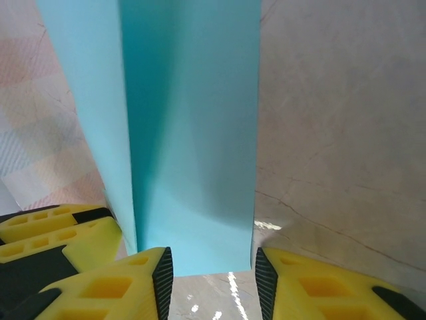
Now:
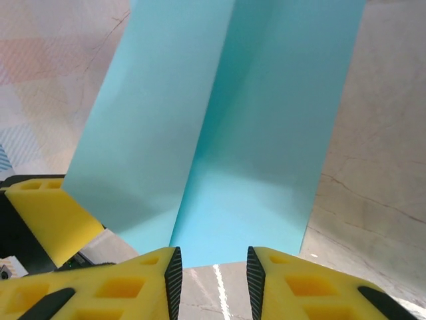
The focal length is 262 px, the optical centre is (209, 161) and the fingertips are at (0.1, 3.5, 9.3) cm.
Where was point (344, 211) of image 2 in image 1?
[297, 235]
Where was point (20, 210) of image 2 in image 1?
out of view
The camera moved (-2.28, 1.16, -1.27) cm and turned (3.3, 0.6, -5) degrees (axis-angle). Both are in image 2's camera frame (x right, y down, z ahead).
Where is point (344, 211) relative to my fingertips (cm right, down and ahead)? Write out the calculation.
Match in image 1: (297, 235)
Lens distortion: small
Without the rotation = (297, 235) rotated by (-3.3, -0.6, 5) degrees = (288, 259)
Disparity in x = 288 − 344 = -56 px
Pixels from centre = 288 − 209 = 79 px
Depth = (focal length × move right − pixels from centre × move ahead) / disparity = (262 × (-2.28) − 79 × (-1.27)) / (-56) = (-597.36 − (-100.33)) / (-56) = -497.03 / (-56) = 8.9 cm
Right of the camera = (x − centre x) × depth / focal length = (344 − 209) × 8.9 / 262 = 4.6 cm
Down from the camera = (y − centre y) × depth / focal length = (211 − 161) × 8.9 / 262 = 1.7 cm
Offset = (right, down, depth) − fingertips = (4.6, 1.7, 8.9) − (0.1, 3.5, 9.3) = (4.5, -1.8, -0.4) cm
Between the fingers? maybe
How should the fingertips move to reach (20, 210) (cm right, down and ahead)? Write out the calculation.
Match in image 1: out of view, so can't triangulate
Estimated depth ≈ 13.4 cm
Right of the camera = (x − centre x) × depth / focal length = (20 − 209) × 13.4 / 262 = -9.7 cm
Down from the camera = (y − centre y) × depth / focal length = (210 − 161) × 13.4 / 262 = 2.5 cm
Offset = (right, down, depth) − fingertips = (-9.7, 2.5, 13.4) − (0.1, 3.5, 9.3) = (-9.8, -1.0, 4.1) cm
Between the fingers? no
